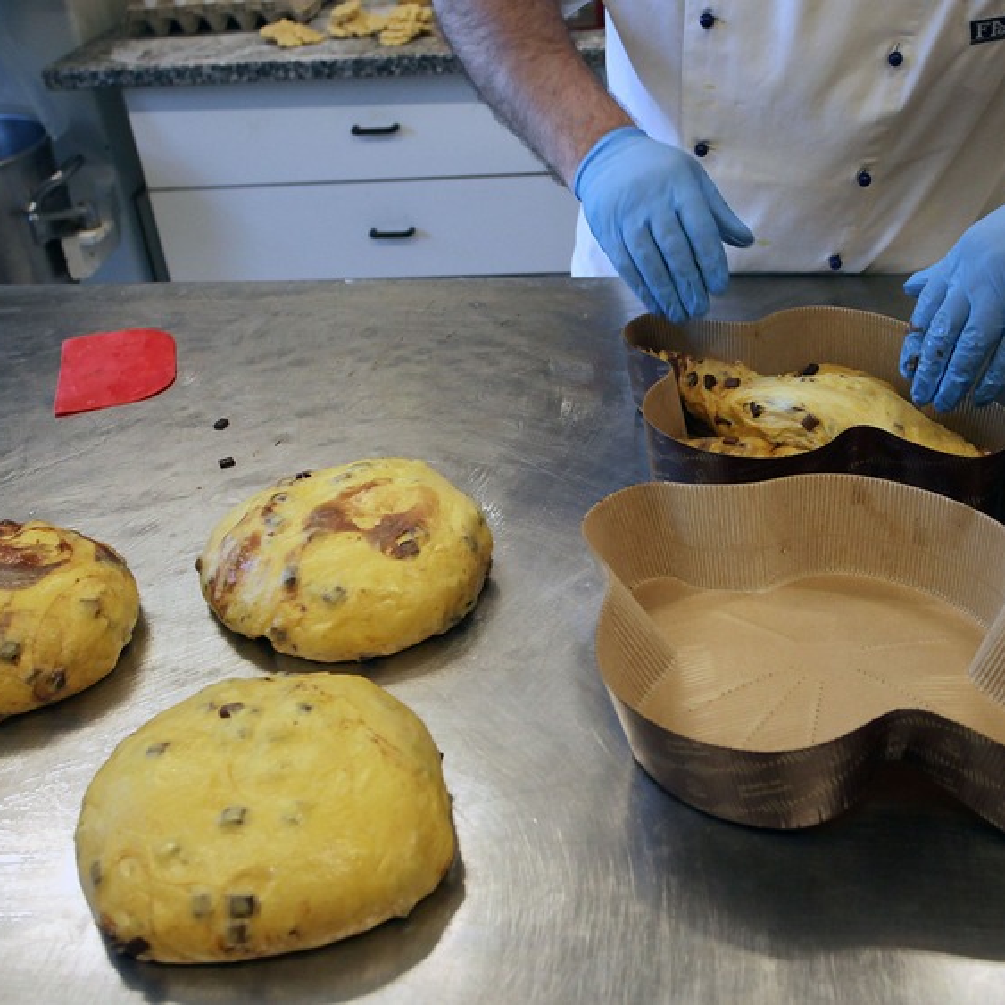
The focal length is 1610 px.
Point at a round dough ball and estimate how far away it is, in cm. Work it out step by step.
Position in the image: (263, 820)
Endpoints: (81, 873), (441, 770)
Size in the image = √((441 - 81)² + (873 - 770)²) = 374 px
Real size ≈ 15.7 cm
Depth = focal length × real size / size in the image = 1610 × 15.7 / 374 = 67.6 cm
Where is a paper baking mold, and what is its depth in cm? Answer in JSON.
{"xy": [845, 652], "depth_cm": 78.0}
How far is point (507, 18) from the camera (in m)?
1.109
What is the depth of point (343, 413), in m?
1.010
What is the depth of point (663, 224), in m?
0.954
